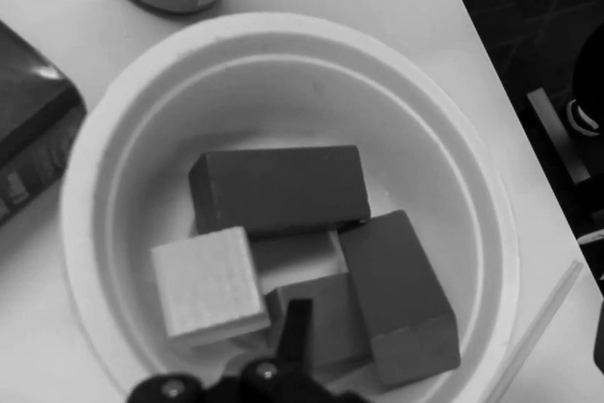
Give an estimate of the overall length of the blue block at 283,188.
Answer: 2.5 inches
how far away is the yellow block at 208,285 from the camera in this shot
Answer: 6.5 inches
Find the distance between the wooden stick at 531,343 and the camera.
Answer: 10.7 inches
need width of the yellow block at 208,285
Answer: 1.2 inches
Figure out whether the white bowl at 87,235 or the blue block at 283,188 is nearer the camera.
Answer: the white bowl
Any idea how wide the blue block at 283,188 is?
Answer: 1.2 inches
